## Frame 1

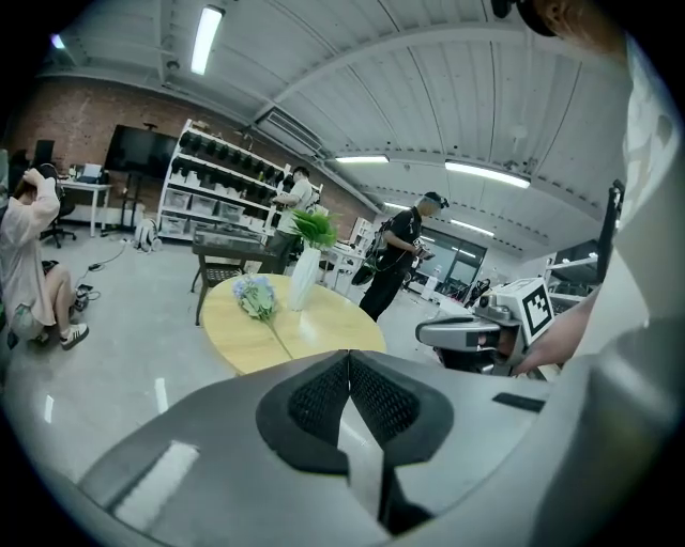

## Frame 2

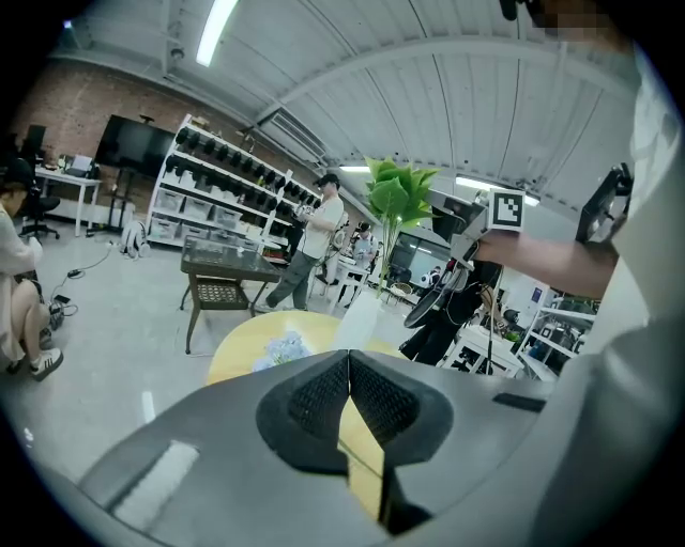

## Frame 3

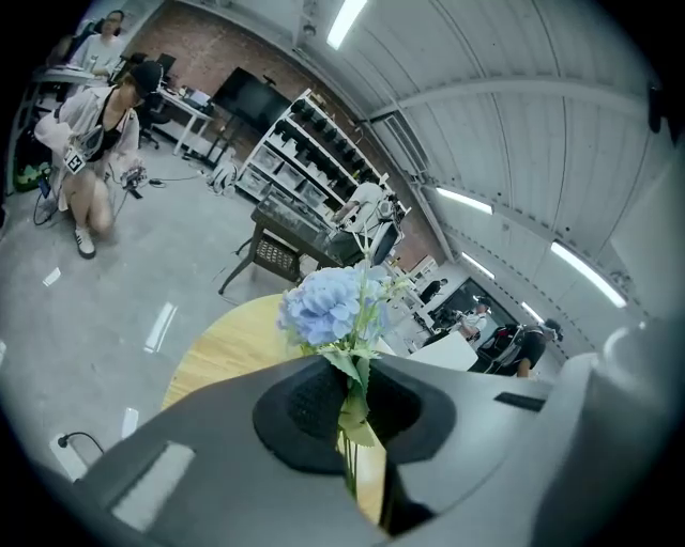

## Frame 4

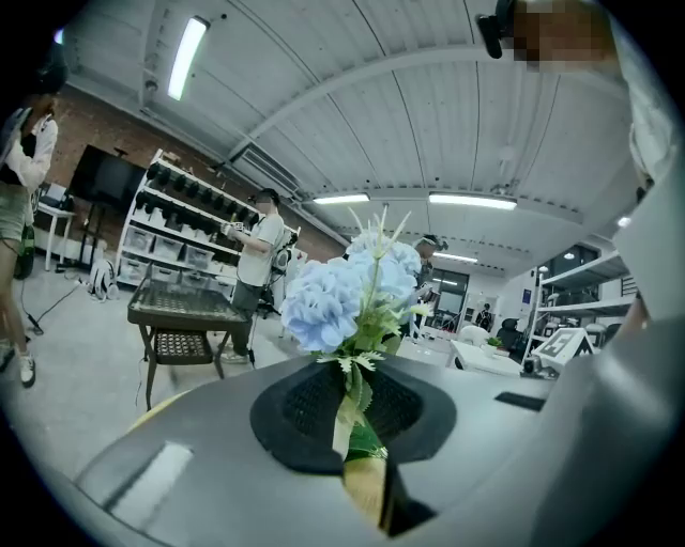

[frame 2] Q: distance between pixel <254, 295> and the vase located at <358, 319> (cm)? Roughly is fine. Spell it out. one hundred ninety-eight centimetres
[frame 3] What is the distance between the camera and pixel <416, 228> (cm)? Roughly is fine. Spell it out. four hundred forty-seven centimetres
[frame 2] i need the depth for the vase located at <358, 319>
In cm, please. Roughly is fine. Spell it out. thirty-two centimetres
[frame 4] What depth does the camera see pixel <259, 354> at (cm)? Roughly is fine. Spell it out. one hundred fifty-seven centimetres
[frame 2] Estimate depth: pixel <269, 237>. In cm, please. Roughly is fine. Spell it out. three hundred twelve centimetres
